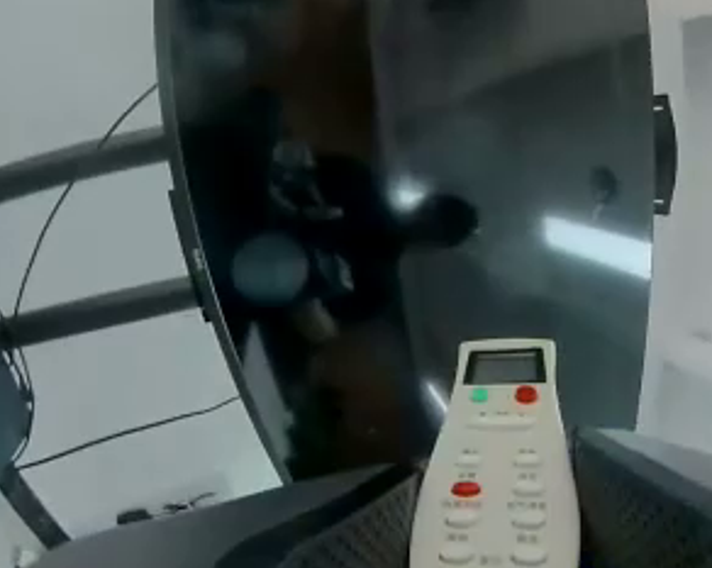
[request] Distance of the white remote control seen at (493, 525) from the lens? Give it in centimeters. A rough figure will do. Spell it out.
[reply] Eight centimetres
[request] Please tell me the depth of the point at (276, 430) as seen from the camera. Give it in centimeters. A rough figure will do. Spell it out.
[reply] Forty-six centimetres
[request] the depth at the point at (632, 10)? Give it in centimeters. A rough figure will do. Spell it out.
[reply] Thirty-seven centimetres
